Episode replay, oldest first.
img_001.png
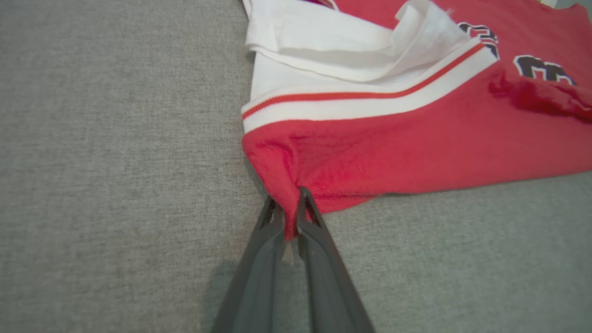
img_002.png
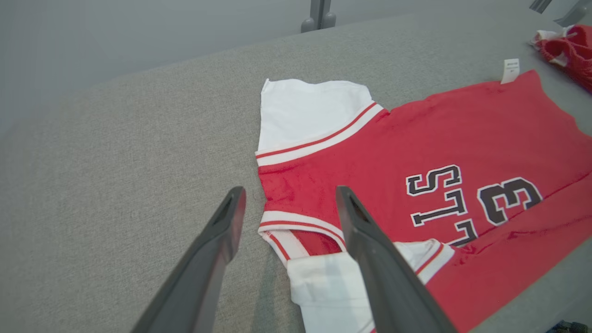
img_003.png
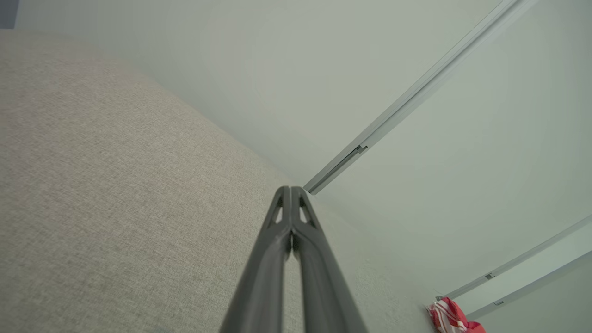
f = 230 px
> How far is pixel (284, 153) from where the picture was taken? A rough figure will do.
30 in
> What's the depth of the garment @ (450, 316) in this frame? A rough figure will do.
17 in
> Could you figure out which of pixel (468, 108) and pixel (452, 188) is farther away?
Pixel (452, 188)
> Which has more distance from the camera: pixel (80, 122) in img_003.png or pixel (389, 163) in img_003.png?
Pixel (389, 163) in img_003.png
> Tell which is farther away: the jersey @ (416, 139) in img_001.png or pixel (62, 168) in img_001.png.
The jersey @ (416, 139) in img_001.png
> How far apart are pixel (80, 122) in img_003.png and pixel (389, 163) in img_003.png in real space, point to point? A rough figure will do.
32 in
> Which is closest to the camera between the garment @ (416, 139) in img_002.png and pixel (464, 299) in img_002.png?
Pixel (464, 299) in img_002.png
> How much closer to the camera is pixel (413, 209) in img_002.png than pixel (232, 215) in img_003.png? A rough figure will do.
2 in
